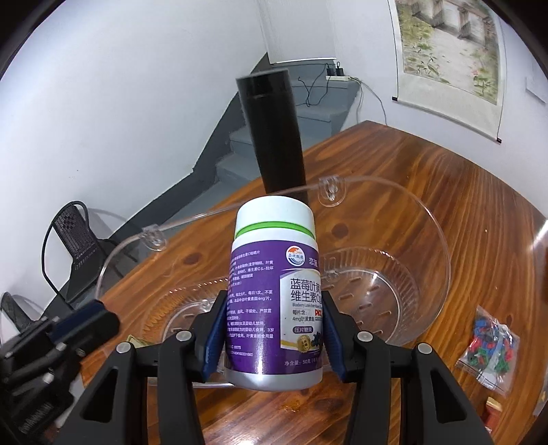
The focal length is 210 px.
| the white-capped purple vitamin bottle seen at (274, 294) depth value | 9 cm. |
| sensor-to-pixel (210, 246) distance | 31 cm. |
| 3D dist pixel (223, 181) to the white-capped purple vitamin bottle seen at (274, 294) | 182 cm. |
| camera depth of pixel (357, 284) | 23 cm. |
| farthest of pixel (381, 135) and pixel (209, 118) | Pixel (209, 118). |
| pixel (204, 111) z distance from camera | 138 cm. |
